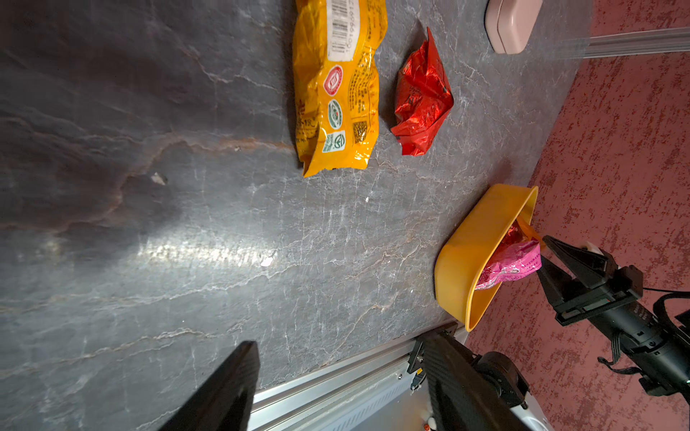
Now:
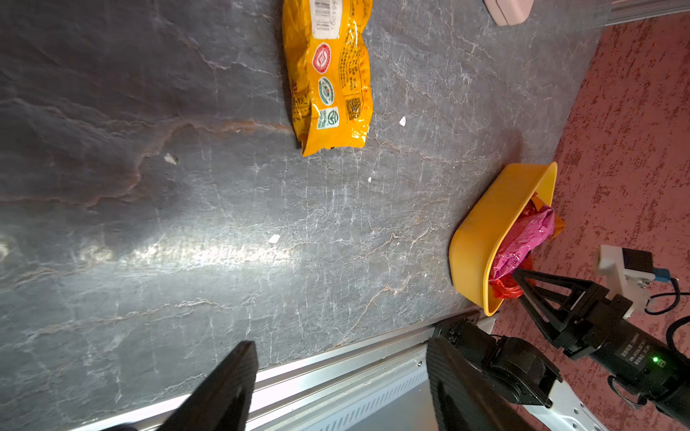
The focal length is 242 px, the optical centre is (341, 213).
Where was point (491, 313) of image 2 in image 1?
[472, 325]
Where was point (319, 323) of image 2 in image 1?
[307, 345]
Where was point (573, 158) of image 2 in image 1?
[548, 179]
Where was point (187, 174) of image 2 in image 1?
[176, 195]
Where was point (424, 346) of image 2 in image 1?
[405, 359]
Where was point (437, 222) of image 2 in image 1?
[427, 240]
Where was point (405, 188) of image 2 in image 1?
[400, 208]
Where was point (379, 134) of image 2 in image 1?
[379, 155]
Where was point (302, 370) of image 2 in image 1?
[285, 394]
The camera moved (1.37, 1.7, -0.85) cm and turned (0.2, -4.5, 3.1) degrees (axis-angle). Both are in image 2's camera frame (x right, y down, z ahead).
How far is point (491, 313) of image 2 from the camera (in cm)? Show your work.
Same point in image 1: (472, 325)
Lens distortion: small, but non-square pixels can throw off triangulation
Depth by eye ≈ 39.1 cm
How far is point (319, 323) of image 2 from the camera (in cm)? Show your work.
Same point in image 1: (307, 345)
Lens distortion: small, but non-square pixels can throw off triangulation
Depth by eye ≈ 23.9 cm
